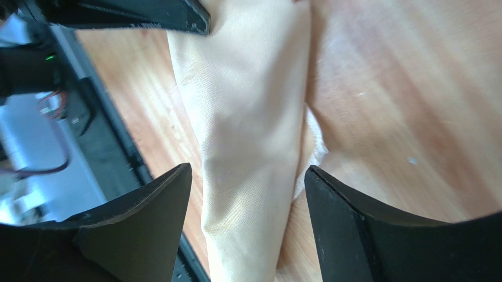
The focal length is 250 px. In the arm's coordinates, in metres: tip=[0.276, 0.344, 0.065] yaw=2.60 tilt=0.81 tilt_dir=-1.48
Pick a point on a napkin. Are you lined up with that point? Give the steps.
Napkin: pixel (248, 117)
Going straight down, the gripper lands at: (274, 153)
Error right in the picture: about -0.015 m
Error up in the picture: about 0.025 m
Picture right, in the arm's axes = (cos(yaw), sin(yaw)) = (cos(2.60), sin(2.60)) = (-0.857, 0.516)
Picture up, in the arm's axes = (-sin(yaw), cos(yaw)) = (-0.516, -0.857)
Move = error right * picture right + error up * picture up = -0.015 * (-0.857, 0.516) + 0.025 * (-0.516, -0.857) = (0.000, -0.029) m
New position = tip + move = (0.276, 0.344) + (0.000, -0.029) = (0.276, 0.315) m
Length of the move = sqrt(0.000^2 + (-0.029)^2) = 0.029 m
Lined up (within 0.02 m)? 0.029 >= 0.02, so no
